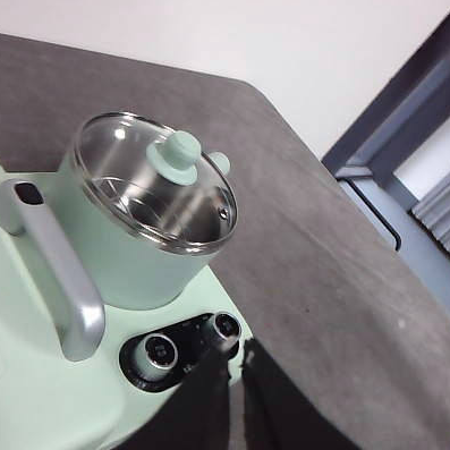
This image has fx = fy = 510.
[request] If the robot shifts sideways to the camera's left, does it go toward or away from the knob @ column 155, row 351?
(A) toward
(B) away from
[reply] A
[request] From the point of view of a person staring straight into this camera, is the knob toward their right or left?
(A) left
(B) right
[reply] B
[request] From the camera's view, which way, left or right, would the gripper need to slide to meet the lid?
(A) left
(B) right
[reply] A
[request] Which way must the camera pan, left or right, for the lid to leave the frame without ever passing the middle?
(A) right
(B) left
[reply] A
